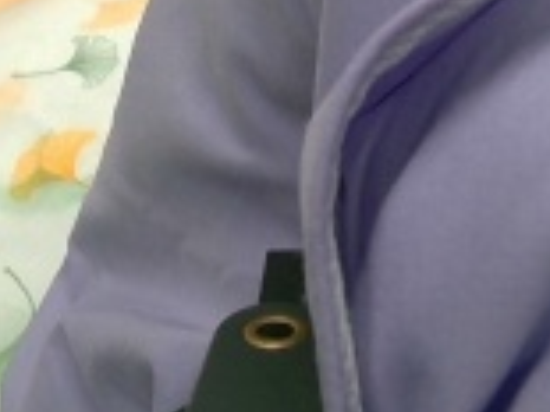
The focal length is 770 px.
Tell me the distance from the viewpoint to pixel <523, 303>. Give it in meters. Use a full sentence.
The z-distance from the camera to pixel <523, 303> is 0.064 m.
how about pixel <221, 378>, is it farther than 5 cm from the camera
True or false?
True.
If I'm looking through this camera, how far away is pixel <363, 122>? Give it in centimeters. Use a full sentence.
In this image, the depth of pixel <363, 122> is roughly 7.6 cm.
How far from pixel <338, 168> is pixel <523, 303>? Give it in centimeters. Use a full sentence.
The real-world distance between pixel <523, 303> and pixel <338, 168> is approximately 2.2 cm.
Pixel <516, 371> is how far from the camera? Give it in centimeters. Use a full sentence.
Along the camera's viewing axis, pixel <516, 371> is 6.5 cm out.
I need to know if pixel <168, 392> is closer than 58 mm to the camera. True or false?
False.
